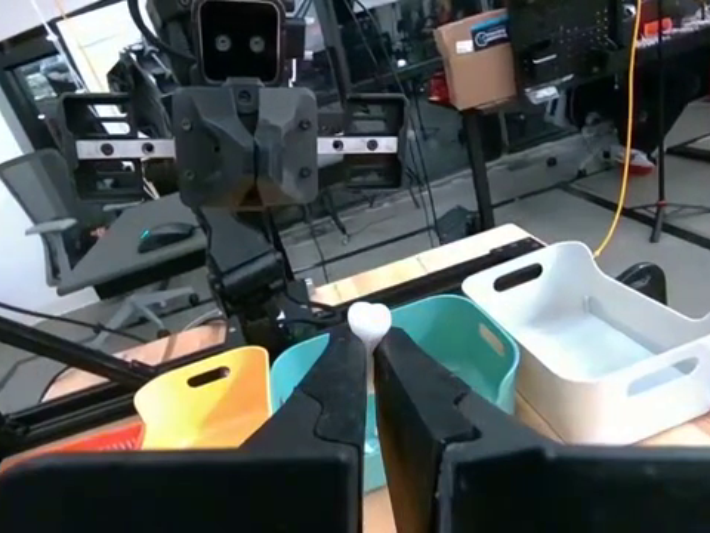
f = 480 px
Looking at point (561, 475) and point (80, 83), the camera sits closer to point (561, 475).
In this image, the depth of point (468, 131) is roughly 8.0 feet.
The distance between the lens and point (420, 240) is 9.2 feet.
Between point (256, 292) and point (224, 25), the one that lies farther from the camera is point (256, 292).
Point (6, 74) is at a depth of 9.7 feet.
